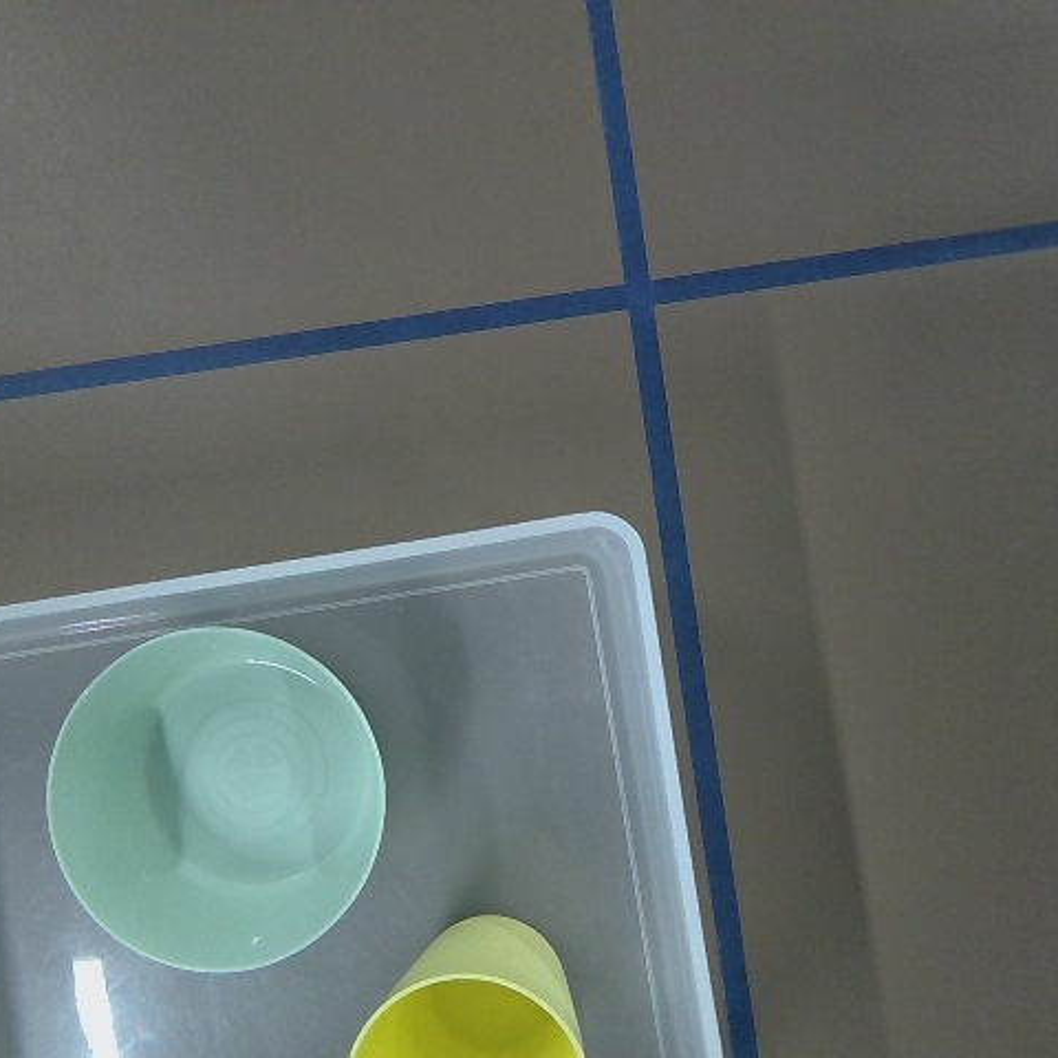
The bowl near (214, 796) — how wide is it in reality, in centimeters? 12.8 centimeters
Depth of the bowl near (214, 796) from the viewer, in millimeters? 398 millimeters
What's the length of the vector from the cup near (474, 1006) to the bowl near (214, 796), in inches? 5.0 inches
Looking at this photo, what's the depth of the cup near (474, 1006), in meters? 0.384 meters
